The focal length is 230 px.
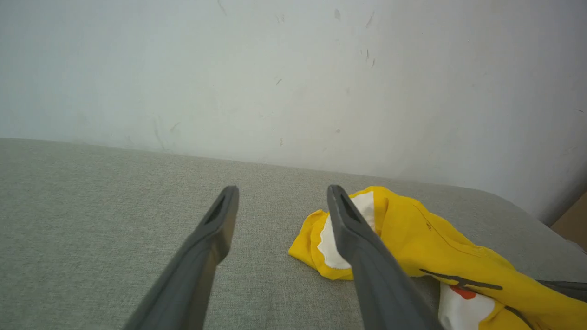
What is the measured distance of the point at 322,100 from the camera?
0.484 metres

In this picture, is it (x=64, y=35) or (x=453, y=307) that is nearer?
(x=453, y=307)

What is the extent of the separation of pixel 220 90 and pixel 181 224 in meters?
0.300

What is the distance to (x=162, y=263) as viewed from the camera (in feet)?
0.614

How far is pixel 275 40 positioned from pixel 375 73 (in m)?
0.210

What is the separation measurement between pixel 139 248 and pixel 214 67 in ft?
1.116

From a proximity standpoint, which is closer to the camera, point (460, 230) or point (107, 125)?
point (460, 230)

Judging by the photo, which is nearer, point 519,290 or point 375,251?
point 375,251

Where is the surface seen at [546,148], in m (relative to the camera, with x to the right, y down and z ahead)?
(0.728, -0.046, 0.636)

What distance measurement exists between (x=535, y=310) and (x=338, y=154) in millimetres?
416

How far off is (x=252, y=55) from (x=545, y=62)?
668 mm

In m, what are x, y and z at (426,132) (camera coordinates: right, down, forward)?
(0.321, -0.078, 0.557)

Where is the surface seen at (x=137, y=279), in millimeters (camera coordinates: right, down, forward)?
(-118, 86, 172)

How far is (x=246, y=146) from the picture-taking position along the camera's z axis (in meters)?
0.514

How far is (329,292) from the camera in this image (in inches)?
7.77

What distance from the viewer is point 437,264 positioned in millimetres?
182

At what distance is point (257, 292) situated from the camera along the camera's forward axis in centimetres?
18.4

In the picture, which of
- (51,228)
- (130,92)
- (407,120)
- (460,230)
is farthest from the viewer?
(407,120)

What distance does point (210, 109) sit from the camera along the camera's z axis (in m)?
0.463

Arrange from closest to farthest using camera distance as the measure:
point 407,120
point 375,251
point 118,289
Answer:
point 375,251
point 118,289
point 407,120

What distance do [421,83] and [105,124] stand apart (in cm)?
66.0

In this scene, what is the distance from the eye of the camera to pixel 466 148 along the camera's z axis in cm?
59.7

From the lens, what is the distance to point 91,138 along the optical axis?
45.7 cm
